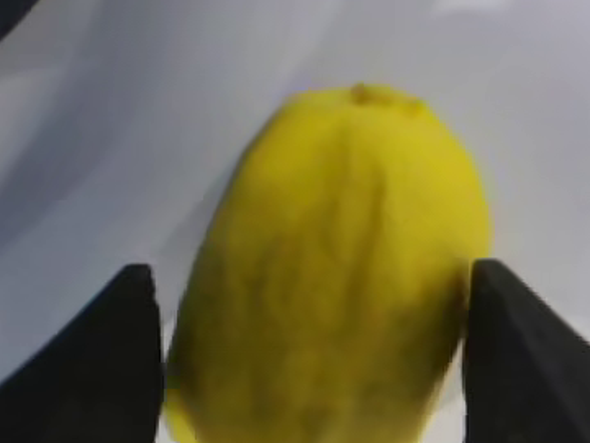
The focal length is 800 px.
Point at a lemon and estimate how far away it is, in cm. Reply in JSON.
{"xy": [328, 310], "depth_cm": 10.8}
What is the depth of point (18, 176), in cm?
17.6
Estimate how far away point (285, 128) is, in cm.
12.1
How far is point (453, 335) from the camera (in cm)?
11.8
